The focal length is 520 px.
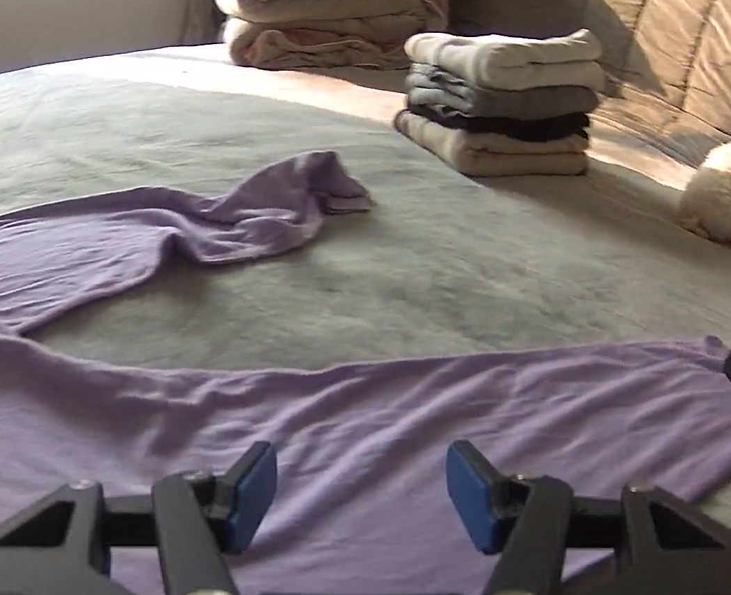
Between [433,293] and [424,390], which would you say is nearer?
[424,390]

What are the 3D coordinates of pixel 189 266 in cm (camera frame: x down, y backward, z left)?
(-2.0, -31.6, 11.1)

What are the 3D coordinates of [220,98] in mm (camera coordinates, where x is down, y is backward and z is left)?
(-311, -751, 224)

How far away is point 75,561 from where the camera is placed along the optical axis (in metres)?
0.063

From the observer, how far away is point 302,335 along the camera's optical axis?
27.1 centimetres

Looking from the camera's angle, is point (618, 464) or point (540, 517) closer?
point (540, 517)

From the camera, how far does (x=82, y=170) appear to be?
18.05 inches

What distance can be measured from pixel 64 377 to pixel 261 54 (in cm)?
99.4

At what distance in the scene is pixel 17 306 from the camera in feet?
0.864

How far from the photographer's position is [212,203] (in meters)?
0.377

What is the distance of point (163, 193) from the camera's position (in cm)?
38.4

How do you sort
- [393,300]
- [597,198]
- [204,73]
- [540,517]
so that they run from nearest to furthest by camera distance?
[540,517], [393,300], [597,198], [204,73]

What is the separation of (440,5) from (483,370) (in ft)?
3.730

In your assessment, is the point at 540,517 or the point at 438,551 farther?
the point at 438,551

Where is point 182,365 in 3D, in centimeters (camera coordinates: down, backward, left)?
(3.2, -24.3, 8.9)

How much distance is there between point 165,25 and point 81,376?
255.0 cm

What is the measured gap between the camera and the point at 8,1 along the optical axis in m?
1.743

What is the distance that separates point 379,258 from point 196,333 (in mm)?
138

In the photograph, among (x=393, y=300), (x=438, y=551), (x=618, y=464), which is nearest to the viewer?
(x=438, y=551)

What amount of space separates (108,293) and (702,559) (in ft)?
0.996

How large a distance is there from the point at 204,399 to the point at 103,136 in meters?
0.492

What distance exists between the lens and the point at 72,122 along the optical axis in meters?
0.622

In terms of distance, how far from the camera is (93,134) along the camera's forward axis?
0.572 metres
